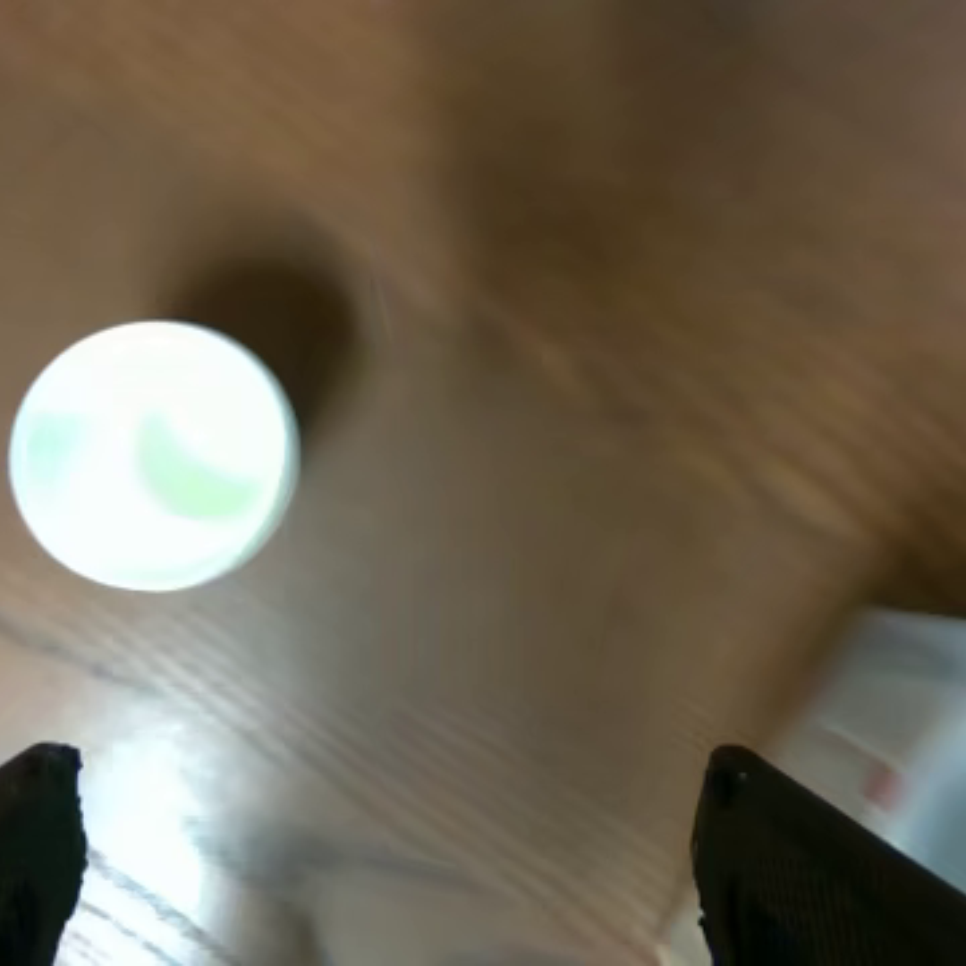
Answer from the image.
Is the round white plastic cup at column 151, row 460 right of the gripper or left of it?
Left.
Tell me the along-axis distance from the gripper's tips to the round white plastic cup at column 151, row 460.
21.3 cm.
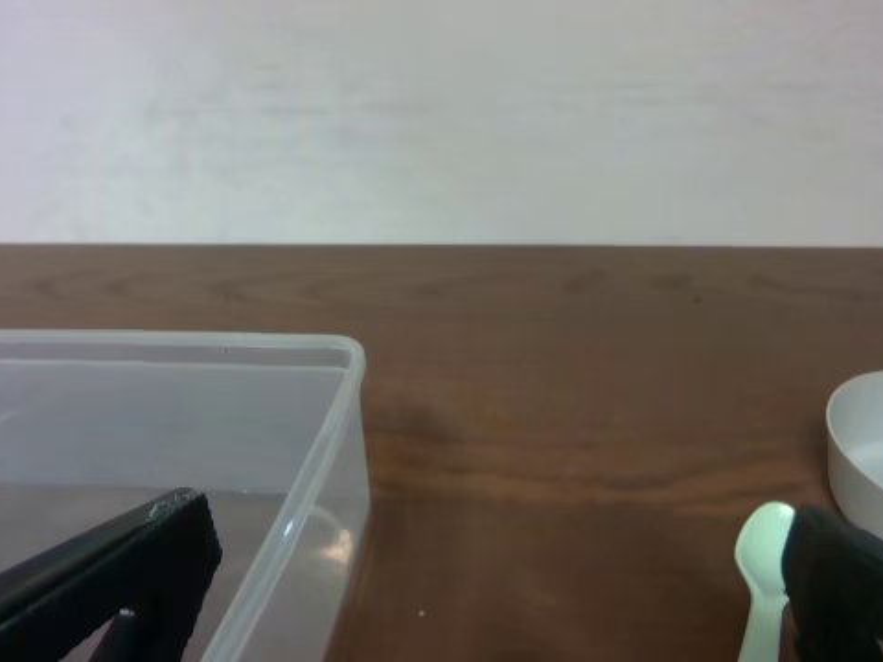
Is the container at column 68, row 422 right of the gripper or left of it?
Left.
Tell me the along-axis distance from the gripper's tips to the container at column 68, row 422.
19.5 cm.
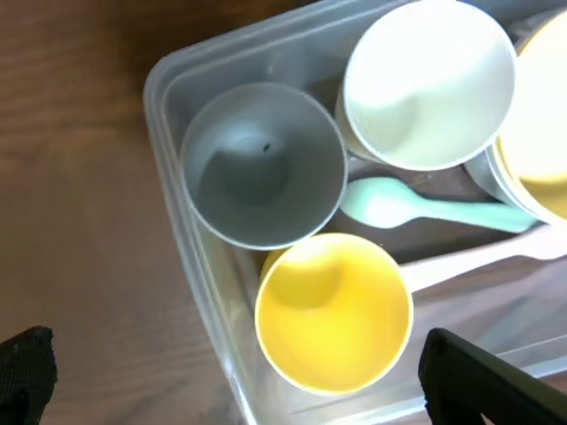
Is the mint-green plastic spoon right of the gripper or left of it?
Right.
Tell me the along-axis distance from the gripper's tips to the container at column 521, row 306.
14.2 cm.
